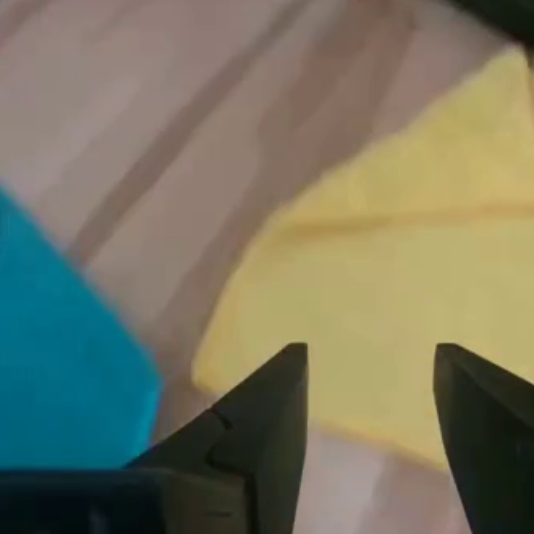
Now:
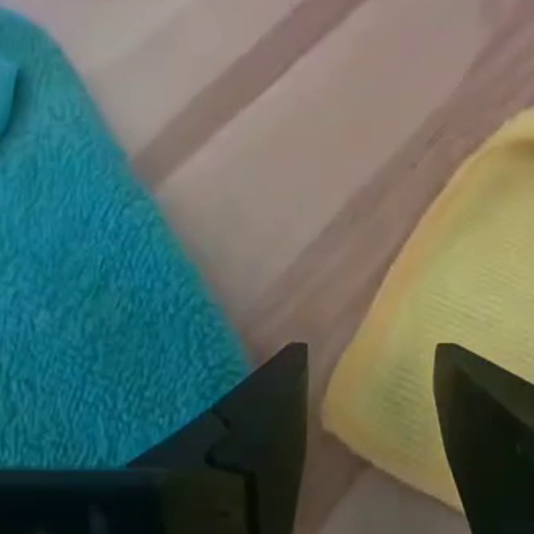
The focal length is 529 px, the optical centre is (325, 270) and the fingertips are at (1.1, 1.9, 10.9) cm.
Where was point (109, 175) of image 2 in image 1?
[57, 267]
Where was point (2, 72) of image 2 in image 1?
out of view
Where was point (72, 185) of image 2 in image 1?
[35, 275]
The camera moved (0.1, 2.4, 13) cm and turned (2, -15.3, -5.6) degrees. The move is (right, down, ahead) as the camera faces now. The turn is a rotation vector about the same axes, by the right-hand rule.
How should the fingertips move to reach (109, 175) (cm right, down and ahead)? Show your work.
Same point in image 1: (57, 267)
Lens distortion: small
Corrected for the turn = (57, 267) rotated by (-2, 15.3, 5.6) degrees = (217, 268)
Disparity in x = 217 - 109 = 108 px
Pixels from centre = 217 - 325 = -108 px
Depth = (focal length * move right - pixels from centre * move ahead) / disparity = (529 * 0.1 - (-108) * 13) / 108 = (52.9 - (-1404)) / 108 = 1456.9 / 108 = 13.5 cm
Right of the camera = (x - centre x) * depth / focal length = (109 - 325) * 13.5 / 529 = -5.5 cm
Down from the camera = (y - centre y) * depth / focal length = (175 - 270) * 13.5 / 529 = -2.4 cm
Offset = (right, down, depth) - fingertips = (-5.5, -2.4, 13.5) - (1.1, 1.9, 10.9) = (-6.6, -4.3, 2.6) cm
Would closing now pinch that exact spot? no
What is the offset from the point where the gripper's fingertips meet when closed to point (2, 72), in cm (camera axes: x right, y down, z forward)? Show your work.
Same point in image 1: out of view, so can't triangulate
Estimated depth ~ 14.6 cm
Right of the camera ~ -9.0 cm
Down from the camera ~ -5.6 cm
Offset = (right, down, depth) - fingertips = (-9.0, -5.6, 14.6) - (1.1, 1.9, 10.9) = (-10.1, -7.5, 3.7) cm
Would closing now pinch that exact spot? no
